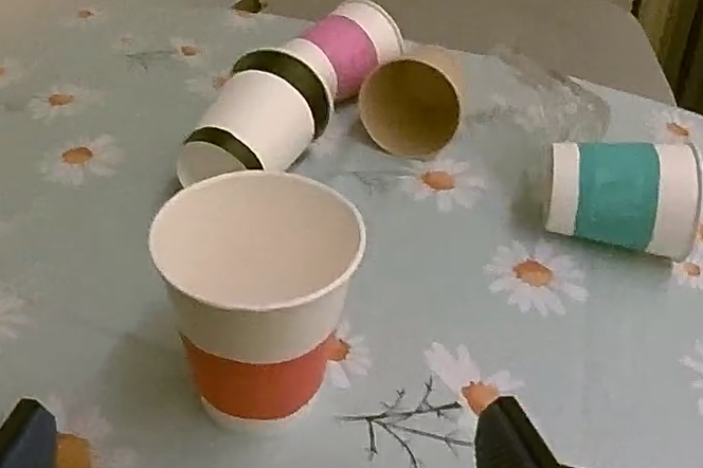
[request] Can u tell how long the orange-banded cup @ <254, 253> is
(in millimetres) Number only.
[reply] 96
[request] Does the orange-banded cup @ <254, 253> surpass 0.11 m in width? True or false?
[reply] false
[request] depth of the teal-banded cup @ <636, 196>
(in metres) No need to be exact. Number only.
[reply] 0.32
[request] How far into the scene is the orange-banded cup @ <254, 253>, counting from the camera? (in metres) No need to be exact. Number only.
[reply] 0.23
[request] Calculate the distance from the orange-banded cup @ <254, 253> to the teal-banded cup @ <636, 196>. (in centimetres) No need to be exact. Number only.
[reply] 23
